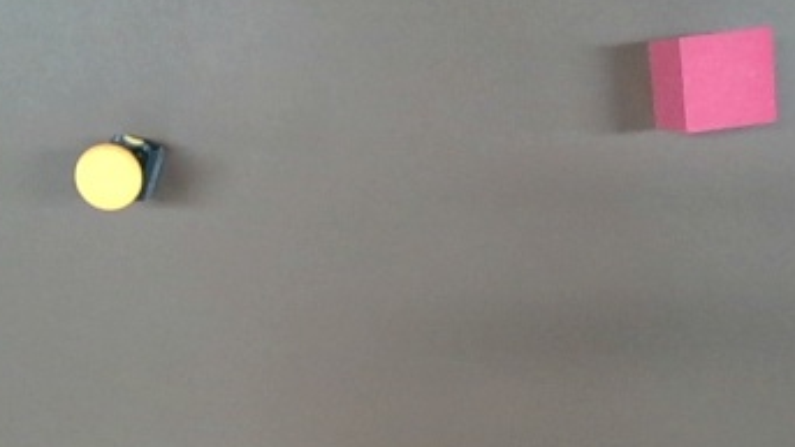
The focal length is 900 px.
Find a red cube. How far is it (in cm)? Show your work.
Location: (712, 79)
Edge pixels: (651, 88), (773, 75)
Size in the image = √((773 - 651)² + (88 - 75)²) = 123 px
Real size ≈ 7.6 cm
Distance = focal length × real size / size in the image = 900 × 7.6 / 123 = 55.6 cm
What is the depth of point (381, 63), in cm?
60.1
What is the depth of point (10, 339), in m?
0.626
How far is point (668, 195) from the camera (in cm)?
63.3
